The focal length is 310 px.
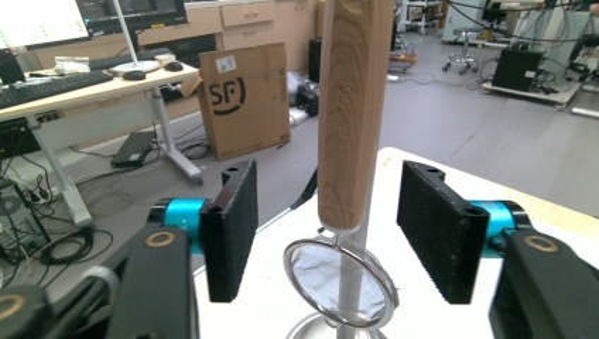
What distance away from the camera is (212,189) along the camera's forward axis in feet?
5.576

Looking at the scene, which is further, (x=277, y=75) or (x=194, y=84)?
(x=277, y=75)

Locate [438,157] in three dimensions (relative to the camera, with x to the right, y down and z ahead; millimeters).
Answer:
(906, -79, 1995)

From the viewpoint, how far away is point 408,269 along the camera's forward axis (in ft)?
1.496

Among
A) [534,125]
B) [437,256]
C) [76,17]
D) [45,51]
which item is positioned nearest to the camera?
[437,256]

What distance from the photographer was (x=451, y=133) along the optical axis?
226.6 centimetres

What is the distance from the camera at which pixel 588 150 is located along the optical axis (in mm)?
2013

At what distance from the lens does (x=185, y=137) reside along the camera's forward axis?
7.368 ft

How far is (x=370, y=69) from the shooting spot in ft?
0.365

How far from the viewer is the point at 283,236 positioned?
1.713 feet

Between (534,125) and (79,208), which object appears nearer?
(79,208)

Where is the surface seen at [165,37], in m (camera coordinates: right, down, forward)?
(-0.999, -0.987, 2.277)

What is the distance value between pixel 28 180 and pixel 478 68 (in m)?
4.206

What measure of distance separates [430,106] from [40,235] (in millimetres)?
2799

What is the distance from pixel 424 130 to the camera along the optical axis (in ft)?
7.619

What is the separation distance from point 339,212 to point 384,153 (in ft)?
2.172

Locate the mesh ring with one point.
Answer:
(339,278)

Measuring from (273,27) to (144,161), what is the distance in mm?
1782
